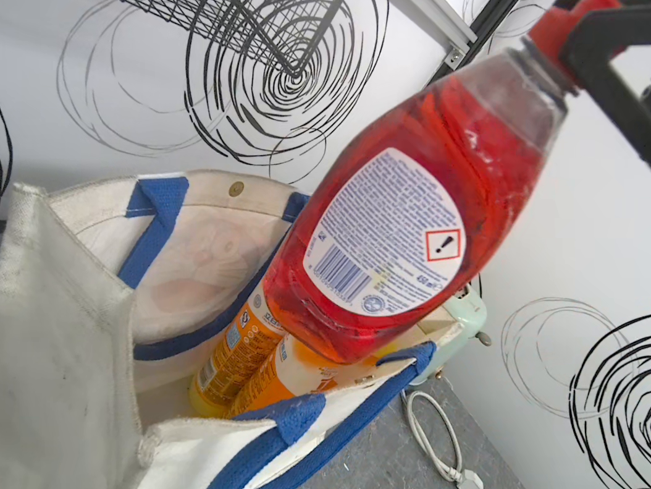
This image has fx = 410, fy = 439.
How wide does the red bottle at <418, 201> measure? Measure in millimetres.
Around 70 mm, I'd say.
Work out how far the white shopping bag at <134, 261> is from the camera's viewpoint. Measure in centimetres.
27.9 cm, roughly.
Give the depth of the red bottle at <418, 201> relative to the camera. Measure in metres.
Maybe 0.176 m.
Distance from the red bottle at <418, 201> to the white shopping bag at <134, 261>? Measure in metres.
Somewhere around 0.200 m.
